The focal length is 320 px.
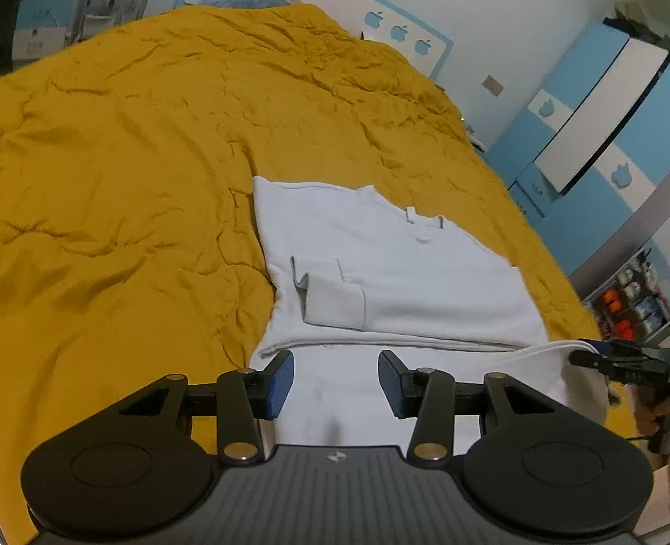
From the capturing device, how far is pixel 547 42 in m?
1.411

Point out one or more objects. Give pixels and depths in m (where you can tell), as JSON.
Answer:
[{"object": "yellow bed", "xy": [118, 164], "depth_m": 0.285}, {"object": "rumpled mustard bedspread", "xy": [140, 164], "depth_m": 0.303}, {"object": "blue-and-white wardrobe", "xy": [594, 117]}, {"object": "white wall", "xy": [499, 43], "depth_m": 1.485}, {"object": "white shirt", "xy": [391, 268], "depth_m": 0.390}]

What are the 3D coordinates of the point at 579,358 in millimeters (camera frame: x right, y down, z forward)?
(293, 101, 291)

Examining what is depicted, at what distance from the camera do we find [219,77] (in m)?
0.590

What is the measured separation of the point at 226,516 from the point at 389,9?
2019 millimetres

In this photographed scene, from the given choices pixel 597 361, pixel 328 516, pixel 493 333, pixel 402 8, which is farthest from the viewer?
pixel 402 8

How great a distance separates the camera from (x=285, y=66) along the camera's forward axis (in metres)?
0.849

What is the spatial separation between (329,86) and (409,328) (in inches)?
33.62

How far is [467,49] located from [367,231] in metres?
1.934

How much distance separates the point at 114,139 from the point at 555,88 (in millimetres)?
2484

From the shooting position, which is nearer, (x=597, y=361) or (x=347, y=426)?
(x=347, y=426)

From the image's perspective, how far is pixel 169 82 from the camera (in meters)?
0.474

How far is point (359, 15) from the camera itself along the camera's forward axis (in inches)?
53.22

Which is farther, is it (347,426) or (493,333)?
(493,333)

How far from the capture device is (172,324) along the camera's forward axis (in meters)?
0.219

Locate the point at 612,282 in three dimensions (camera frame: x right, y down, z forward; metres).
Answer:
(1.668, 0.046, 1.386)

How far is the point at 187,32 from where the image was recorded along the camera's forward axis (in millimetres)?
657

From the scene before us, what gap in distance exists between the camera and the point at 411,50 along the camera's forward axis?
5.007 ft
